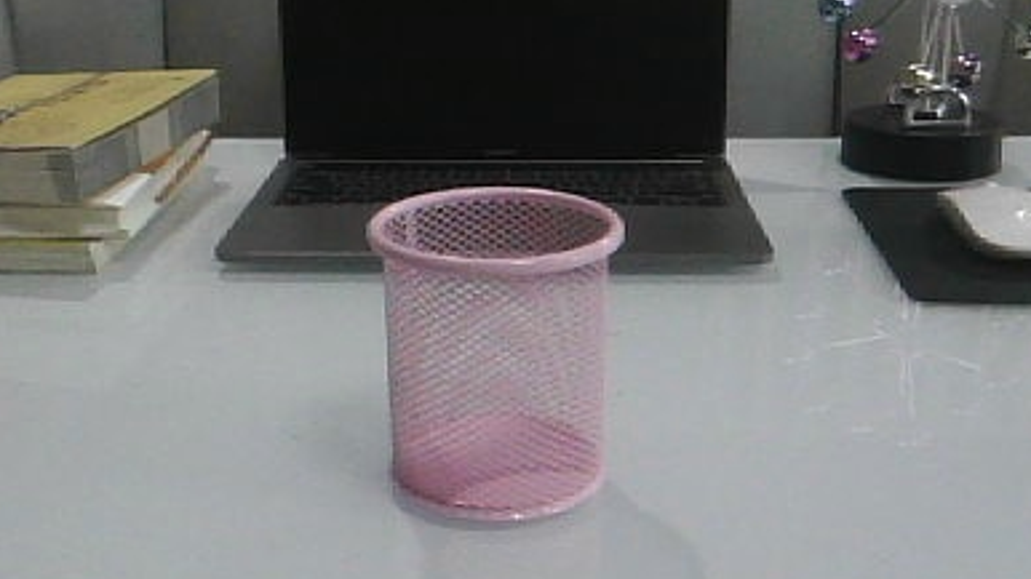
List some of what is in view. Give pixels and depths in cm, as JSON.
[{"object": "pink mesh pen holder", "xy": [500, 297], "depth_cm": 42.9}, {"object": "middle white book", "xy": [105, 209], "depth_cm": 70.9}, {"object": "white computer mouse", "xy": [1000, 222], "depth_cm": 70.4}, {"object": "grey laptop black screen", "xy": [546, 14], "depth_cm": 87.4}]
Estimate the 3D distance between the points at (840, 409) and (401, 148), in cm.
44.2
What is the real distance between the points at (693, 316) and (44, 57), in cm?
82.1
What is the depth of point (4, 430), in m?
0.538
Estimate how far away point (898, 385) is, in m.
0.574
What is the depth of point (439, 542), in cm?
46.1
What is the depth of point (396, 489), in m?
0.483
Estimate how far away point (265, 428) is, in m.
0.539
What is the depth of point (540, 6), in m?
0.874
